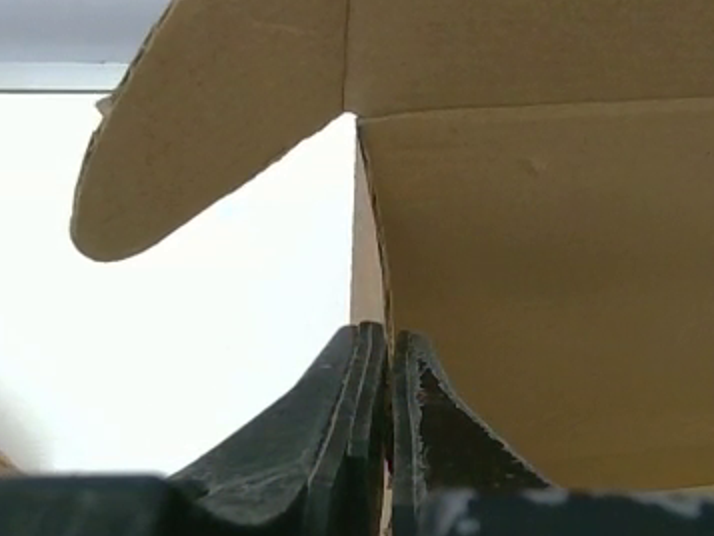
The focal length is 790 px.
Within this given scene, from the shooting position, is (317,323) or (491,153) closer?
(491,153)

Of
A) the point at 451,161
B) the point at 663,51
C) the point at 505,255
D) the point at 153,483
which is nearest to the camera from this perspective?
the point at 153,483

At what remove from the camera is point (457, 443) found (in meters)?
0.089

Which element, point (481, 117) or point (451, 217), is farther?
point (451, 217)

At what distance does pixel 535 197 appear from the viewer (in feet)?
0.606

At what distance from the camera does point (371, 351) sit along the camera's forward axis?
5.03 inches

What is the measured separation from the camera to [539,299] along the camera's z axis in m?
0.221

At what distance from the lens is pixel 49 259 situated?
0.396m

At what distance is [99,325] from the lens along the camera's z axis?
38.0 cm

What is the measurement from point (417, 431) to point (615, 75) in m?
0.097

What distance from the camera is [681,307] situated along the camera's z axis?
0.758ft

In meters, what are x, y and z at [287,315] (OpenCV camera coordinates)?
(-0.034, 0.022, 0.387)

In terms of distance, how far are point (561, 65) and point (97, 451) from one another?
0.278 m

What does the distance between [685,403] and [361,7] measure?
0.694ft

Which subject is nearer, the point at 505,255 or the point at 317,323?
the point at 505,255

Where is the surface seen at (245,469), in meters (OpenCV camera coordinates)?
(-0.012, 0.021, 0.083)

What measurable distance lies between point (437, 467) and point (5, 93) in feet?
1.436

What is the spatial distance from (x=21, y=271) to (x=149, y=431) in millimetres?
106

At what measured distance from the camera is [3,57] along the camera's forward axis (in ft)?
1.523

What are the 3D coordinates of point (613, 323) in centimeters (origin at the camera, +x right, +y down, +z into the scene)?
(7.7, 1.6, 23.4)

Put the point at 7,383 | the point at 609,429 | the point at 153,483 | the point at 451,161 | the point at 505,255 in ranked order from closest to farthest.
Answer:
the point at 153,483 → the point at 451,161 → the point at 505,255 → the point at 609,429 → the point at 7,383

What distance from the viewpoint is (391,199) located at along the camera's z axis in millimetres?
179

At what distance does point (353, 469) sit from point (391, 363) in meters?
0.042
